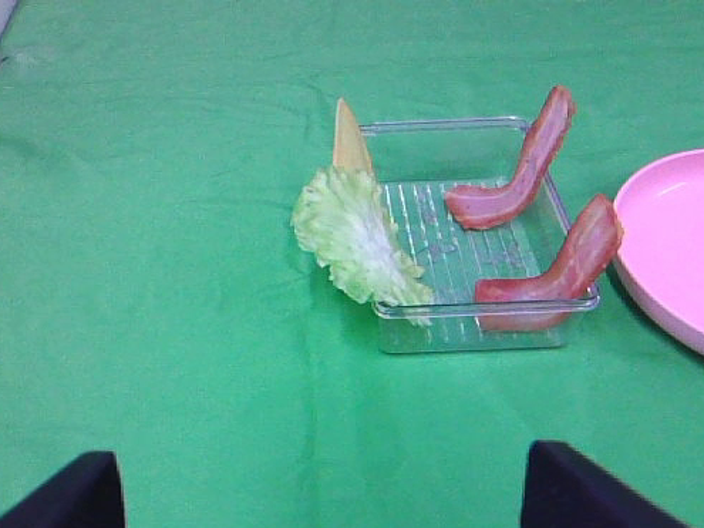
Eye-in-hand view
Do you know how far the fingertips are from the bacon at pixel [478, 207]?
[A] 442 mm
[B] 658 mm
A
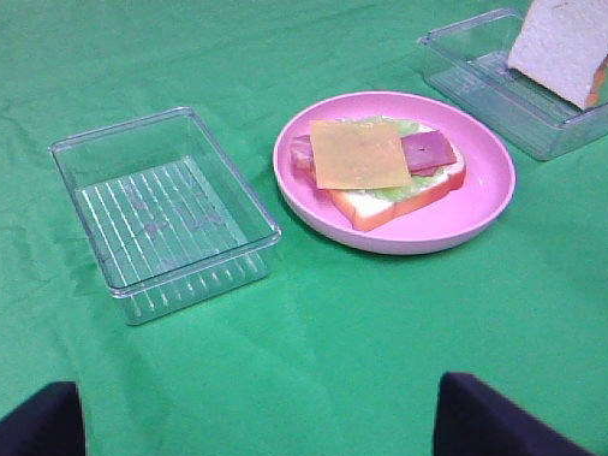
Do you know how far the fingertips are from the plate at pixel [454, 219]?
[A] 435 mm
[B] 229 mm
A
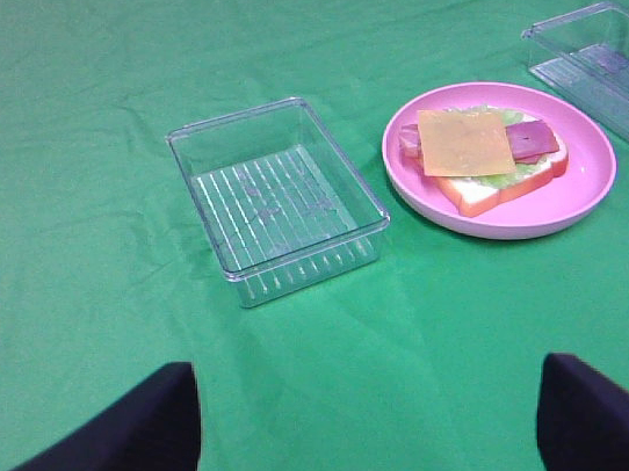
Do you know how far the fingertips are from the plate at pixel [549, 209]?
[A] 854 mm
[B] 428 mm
B
